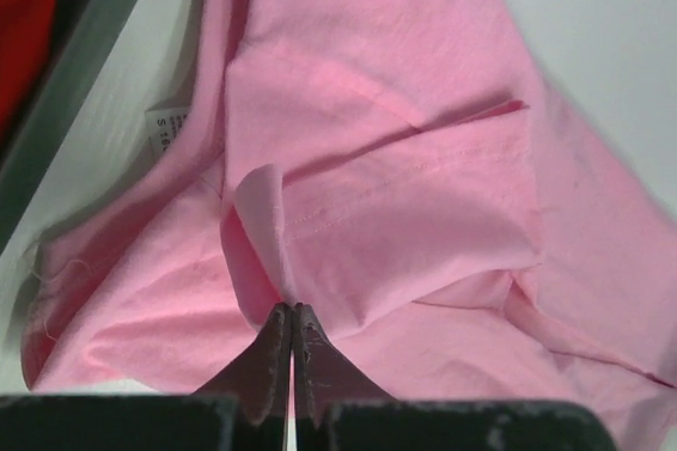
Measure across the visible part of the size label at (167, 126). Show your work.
Real size ≈ 1.4 cm
Endpoints: (167, 108), (167, 147)
Size in the image = 147 - 108 = 39 px
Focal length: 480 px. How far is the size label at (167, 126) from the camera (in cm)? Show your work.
Distance from the camera = focal length × real size / size in the image = 480 × 1.4 / 39 = 17.2 cm
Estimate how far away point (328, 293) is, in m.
0.21
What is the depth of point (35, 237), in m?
0.16
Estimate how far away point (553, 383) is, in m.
0.34
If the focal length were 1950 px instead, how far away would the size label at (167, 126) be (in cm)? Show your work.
Distance from the camera = focal length × real size / size in the image = 1950 × 1.4 / 39 = 70.0 cm
